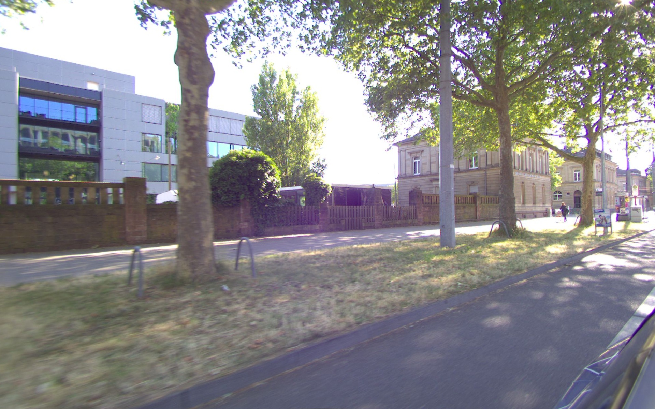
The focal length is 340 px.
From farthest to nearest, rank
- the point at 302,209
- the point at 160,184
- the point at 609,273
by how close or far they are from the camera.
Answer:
1. the point at 160,184
2. the point at 302,209
3. the point at 609,273

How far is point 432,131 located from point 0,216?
1951cm

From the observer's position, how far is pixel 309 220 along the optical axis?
18399 millimetres

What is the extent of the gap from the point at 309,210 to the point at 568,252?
11875 mm

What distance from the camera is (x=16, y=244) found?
35.6 feet

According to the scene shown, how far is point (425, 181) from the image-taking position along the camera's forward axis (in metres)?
41.2

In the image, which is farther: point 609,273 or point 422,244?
point 422,244

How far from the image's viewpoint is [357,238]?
15.1m

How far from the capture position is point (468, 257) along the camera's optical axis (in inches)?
336

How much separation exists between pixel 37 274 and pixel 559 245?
14.4m

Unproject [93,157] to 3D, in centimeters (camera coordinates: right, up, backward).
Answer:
(-2868, 520, -4238)

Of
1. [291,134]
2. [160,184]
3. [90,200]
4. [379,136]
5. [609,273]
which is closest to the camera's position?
[609,273]

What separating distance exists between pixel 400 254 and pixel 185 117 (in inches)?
249

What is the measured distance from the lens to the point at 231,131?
52.4 metres

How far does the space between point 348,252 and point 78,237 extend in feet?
31.4

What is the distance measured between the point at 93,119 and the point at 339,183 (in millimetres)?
38630

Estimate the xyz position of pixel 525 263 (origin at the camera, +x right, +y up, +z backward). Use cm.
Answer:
(442, -132, -738)

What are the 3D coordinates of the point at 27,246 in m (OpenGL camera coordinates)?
(-9.55, -1.44, -10.95)

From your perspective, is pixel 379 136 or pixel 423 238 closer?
pixel 423 238

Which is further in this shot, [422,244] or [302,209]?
[302,209]

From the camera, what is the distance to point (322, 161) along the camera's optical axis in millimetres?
33709

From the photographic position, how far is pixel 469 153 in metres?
30.4

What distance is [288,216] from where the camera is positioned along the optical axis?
57.6 feet
